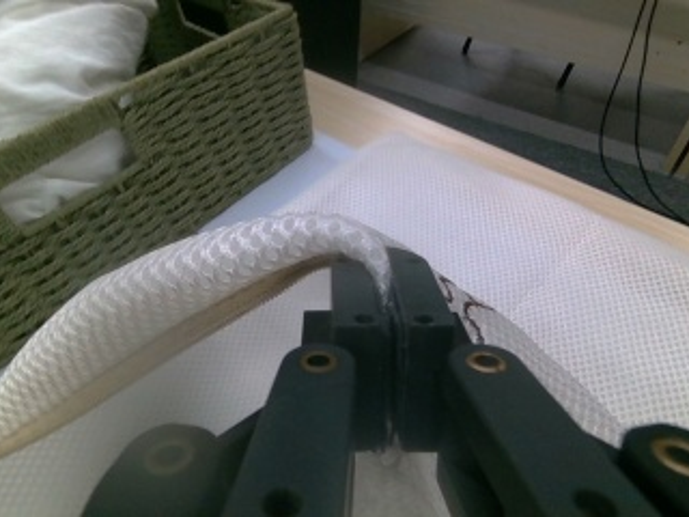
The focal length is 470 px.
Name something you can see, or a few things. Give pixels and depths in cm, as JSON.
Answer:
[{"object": "basket", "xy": [97, 194], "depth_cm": 28.4}]

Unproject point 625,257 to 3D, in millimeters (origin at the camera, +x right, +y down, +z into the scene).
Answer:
(179, -1, 301)

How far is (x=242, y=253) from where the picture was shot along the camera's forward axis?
0.368 ft

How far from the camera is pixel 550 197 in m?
0.34

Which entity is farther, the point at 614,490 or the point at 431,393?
the point at 431,393

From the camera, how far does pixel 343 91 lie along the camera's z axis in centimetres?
50.6

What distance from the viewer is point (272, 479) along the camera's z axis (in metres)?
0.05

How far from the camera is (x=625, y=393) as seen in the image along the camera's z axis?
9.56 inches

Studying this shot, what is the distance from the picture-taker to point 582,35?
121.2 centimetres

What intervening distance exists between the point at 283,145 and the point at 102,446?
0.822 feet

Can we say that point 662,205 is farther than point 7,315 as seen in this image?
Yes

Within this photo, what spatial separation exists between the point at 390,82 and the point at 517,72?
0.48 meters

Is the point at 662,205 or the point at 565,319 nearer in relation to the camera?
the point at 565,319

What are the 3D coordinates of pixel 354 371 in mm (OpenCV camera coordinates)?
(1, 17, 69)

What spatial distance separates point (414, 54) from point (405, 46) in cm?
7.9

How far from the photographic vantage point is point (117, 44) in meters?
0.34

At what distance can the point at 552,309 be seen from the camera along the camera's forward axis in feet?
0.92

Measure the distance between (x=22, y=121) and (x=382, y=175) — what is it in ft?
0.82
